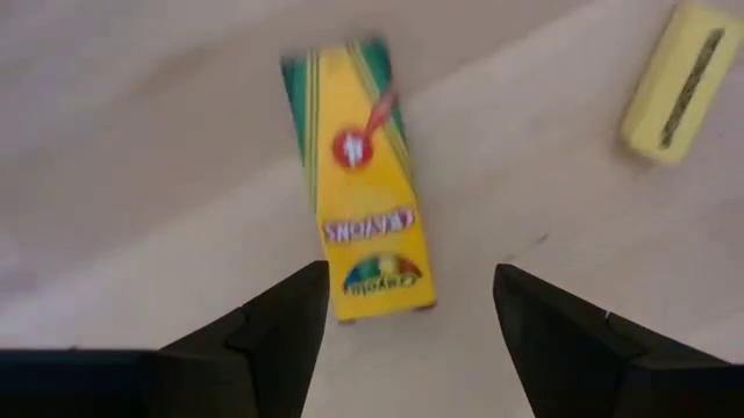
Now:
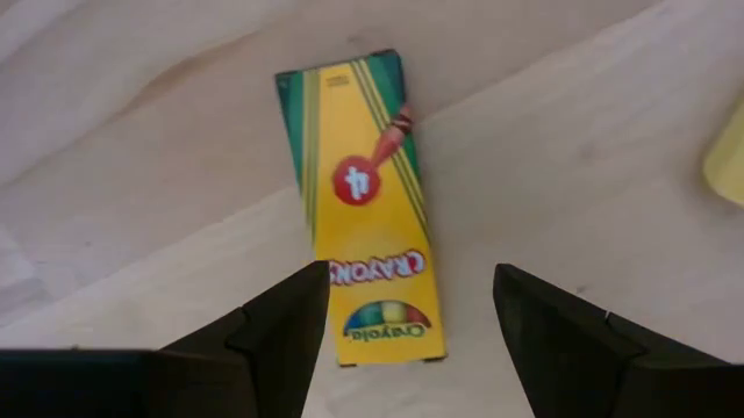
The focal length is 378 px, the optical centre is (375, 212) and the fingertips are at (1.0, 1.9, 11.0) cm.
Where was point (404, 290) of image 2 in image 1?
[396, 243]
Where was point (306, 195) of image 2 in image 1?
[308, 161]
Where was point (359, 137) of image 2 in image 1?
[354, 110]
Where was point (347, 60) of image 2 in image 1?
[342, 45]
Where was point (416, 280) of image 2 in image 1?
[407, 233]
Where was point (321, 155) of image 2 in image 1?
[321, 126]
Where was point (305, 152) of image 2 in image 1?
[307, 124]
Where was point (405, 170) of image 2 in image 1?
[394, 137]
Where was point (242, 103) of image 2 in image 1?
[248, 86]
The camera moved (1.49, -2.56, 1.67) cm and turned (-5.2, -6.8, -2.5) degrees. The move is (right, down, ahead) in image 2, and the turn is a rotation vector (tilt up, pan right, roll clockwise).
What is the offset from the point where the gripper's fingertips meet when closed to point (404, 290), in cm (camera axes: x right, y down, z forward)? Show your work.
In image 1: (396, 243)
Lens distortion: small
Without the rotation = (396, 243) rotated by (5.2, 6.8, 2.5) degrees = (441, 211)
Disparity in y = 211 - 290 = -79 px
Pixels from centre = 211 - 212 = -1 px
Depth = (focal length * move down - pixels from centre * move ahead) / disparity = (378 * (-2.56) - (-1) * 1.67) / (-79) = (-967.68 - (-1.67)) / (-79) = -966.01 / (-79) = 12.2 cm
Right of the camera = (x - centre x) * depth / focal length = (404 - 375) * 12.2 / 378 = 0.9 cm
Down from the camera = (y - centre y) * depth / focal length = (290 - 212) * 12.2 / 378 = 2.5 cm
Offset = (right, down, depth) - fingertips = (0.9, 2.5, 12.2) - (1.0, 1.9, 11.0) = (-0.1, 0.6, 1.2) cm
Between the fingers? maybe
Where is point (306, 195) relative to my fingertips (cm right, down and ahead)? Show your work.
In image 1: (308, 161)
Lens distortion: small
Without the rotation = (308, 161) rotated by (5.2, 6.8, 2.5) degrees = (356, 125)
Disparity in y = 125 - 195 = -70 px
Pixels from centre = 125 - 212 = -87 px
Depth = (focal length * move down - pixels from centre * move ahead) / disparity = (378 * (-2.56) - (-87) * 1.67) / (-70) = (-967.68 - (-145.29)) / (-70) = -822.39 / (-70) = 11.7 cm
Right of the camera = (x - centre x) * depth / focal length = (306 - 375) * 11.7 / 378 = -2.1 cm
Down from the camera = (y - centre y) * depth / focal length = (195 - 212) * 11.7 / 378 = -0.5 cm
Offset = (right, down, depth) - fingertips = (-2.1, -0.5, 11.7) - (1.0, 1.9, 11.0) = (-3.1, -2.4, 0.7) cm
Between the fingers? no
